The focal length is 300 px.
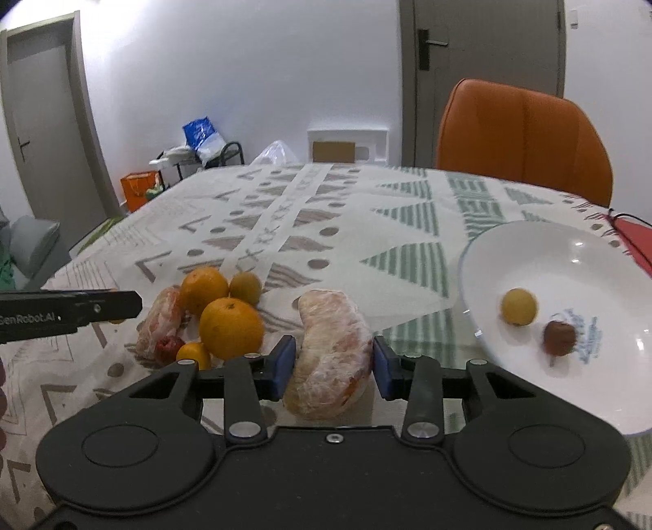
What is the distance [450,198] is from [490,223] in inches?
2.73

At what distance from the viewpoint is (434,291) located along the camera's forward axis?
0.225m

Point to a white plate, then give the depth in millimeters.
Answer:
[571,253], 214 millimeters

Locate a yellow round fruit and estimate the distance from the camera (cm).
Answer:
(518, 306), 17.6 cm

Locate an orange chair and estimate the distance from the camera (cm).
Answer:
[525,135], 57.3 cm

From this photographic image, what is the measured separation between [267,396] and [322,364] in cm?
3.5

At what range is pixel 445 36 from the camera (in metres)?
1.109

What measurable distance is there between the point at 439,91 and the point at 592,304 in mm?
1494

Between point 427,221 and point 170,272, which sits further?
point 427,221

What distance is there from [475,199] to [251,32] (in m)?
1.751

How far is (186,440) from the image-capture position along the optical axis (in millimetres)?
48

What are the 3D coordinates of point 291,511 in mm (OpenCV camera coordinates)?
(-7, 38, 36)

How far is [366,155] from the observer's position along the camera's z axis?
1.610 meters

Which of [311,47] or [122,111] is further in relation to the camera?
[122,111]

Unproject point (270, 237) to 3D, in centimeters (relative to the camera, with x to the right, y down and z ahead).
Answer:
(-6.4, -3.2, 29.8)

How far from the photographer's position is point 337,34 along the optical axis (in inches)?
49.29

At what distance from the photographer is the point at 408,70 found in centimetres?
128.3

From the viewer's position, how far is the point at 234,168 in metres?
0.520

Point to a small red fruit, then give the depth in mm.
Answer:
(169, 347), 174 mm

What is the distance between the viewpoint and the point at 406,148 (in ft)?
5.053
